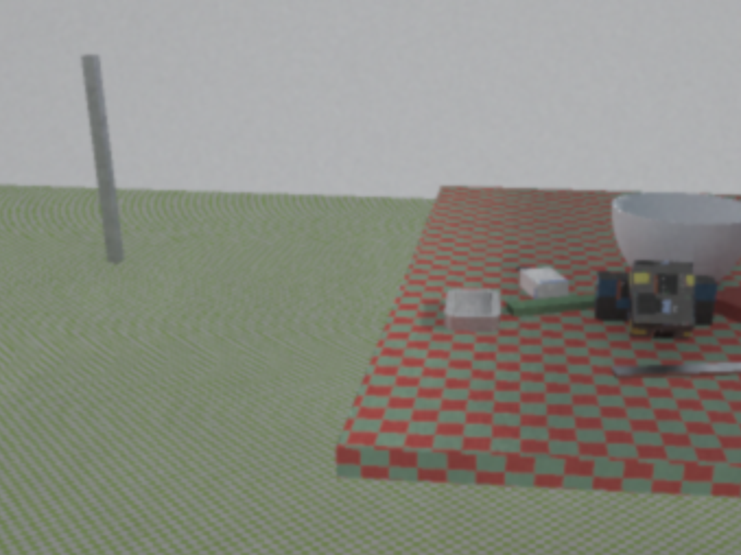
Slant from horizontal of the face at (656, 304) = 45 degrees
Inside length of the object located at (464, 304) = 75 mm
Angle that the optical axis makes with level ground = 17 degrees
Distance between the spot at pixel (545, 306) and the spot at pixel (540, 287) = 47 mm
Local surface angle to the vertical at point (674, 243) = 14 degrees
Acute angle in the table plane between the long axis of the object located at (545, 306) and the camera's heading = 77 degrees
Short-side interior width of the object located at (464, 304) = 42 mm
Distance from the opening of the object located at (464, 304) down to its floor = 8 mm
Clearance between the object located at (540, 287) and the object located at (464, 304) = 50 mm
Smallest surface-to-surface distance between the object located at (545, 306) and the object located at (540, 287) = 19 mm
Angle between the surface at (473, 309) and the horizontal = 3 degrees
